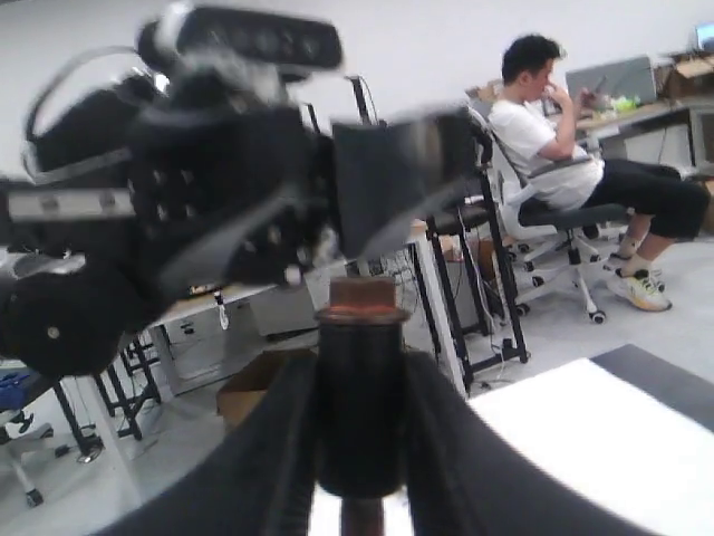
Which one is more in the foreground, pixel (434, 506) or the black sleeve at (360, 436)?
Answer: pixel (434, 506)
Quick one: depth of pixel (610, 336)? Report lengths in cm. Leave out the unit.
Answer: 218
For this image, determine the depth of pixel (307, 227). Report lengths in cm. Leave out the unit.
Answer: 22
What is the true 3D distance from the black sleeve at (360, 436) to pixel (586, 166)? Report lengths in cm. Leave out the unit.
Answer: 235
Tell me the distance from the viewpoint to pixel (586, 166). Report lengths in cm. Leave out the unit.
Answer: 224
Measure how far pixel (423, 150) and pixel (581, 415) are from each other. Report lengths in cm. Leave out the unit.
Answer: 59
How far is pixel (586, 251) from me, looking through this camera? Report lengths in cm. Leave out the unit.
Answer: 262
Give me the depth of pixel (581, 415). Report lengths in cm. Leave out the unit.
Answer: 65
